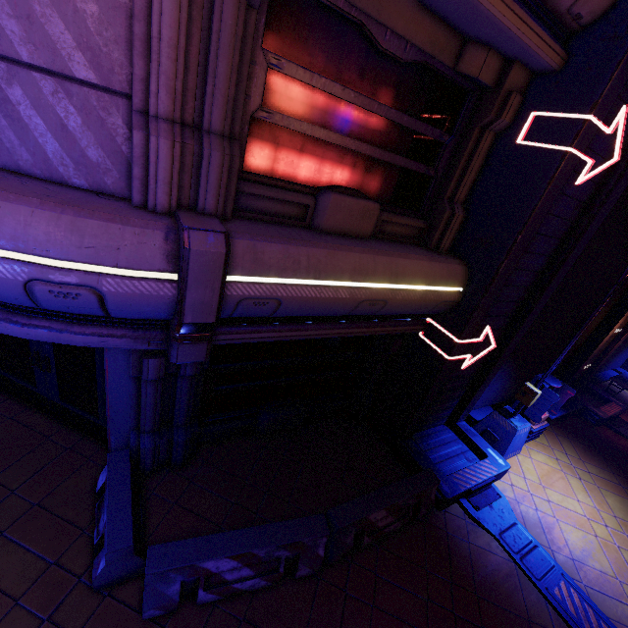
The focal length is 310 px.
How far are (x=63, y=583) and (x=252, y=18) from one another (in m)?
7.14

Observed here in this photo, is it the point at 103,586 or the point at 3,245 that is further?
the point at 103,586

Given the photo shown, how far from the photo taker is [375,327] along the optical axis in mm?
5875

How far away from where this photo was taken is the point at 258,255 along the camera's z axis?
371cm

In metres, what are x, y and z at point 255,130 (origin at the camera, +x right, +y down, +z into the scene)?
(-0.75, -2.35, 4.04)

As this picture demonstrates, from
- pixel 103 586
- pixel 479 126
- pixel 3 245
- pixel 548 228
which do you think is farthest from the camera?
pixel 548 228

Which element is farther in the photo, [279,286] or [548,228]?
[548,228]

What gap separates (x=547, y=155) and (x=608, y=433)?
37.2ft

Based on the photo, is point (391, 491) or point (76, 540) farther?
point (391, 491)

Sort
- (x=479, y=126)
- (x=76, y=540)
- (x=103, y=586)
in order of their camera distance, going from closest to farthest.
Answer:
(x=103, y=586) < (x=76, y=540) < (x=479, y=126)

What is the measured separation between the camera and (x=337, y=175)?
4.88 metres

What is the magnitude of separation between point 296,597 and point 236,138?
6.39 m

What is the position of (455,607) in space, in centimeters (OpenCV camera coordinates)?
(231, 479, 512)

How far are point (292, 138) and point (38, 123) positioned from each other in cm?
276

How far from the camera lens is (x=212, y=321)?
11.9 feet

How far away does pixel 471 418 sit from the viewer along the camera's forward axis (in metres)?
9.45

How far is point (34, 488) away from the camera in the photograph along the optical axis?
4.96 meters

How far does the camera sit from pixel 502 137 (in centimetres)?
535

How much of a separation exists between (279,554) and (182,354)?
3.26m

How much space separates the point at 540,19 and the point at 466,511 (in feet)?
27.8

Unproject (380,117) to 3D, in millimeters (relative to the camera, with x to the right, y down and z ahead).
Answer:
(991, -2944, 4699)

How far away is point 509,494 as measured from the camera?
24.5ft

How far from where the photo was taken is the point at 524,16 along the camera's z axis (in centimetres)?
390
